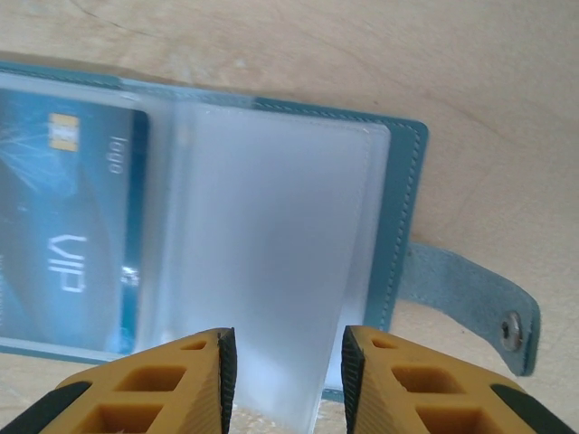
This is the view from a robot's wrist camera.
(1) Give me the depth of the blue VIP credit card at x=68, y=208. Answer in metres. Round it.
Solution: 0.12 m.
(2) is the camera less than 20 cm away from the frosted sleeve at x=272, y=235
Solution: Yes.
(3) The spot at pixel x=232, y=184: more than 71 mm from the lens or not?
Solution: Yes.
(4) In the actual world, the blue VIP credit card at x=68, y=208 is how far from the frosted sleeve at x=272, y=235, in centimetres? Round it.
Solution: 7 cm.
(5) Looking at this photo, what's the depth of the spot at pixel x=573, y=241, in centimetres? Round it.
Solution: 13 cm.
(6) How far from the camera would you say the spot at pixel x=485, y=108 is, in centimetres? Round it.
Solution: 12 cm.
